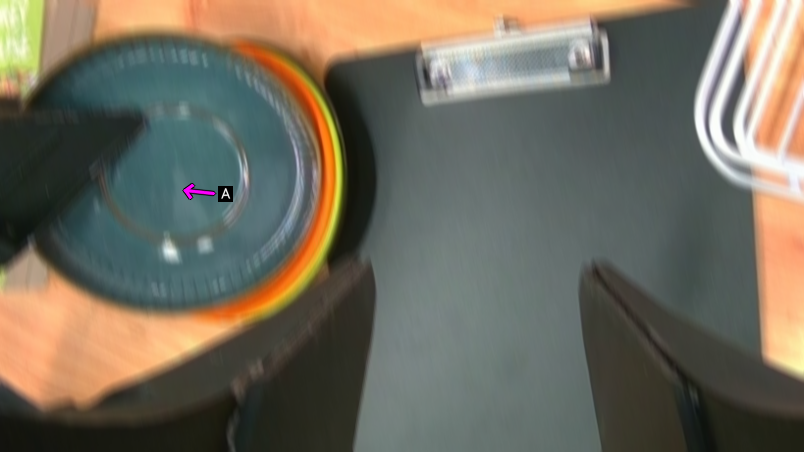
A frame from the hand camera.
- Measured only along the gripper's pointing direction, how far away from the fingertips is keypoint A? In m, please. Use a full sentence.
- Along where the gripper points, the separation between its tips and keypoint A is 0.118 meters.
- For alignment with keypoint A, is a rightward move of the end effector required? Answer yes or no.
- No.
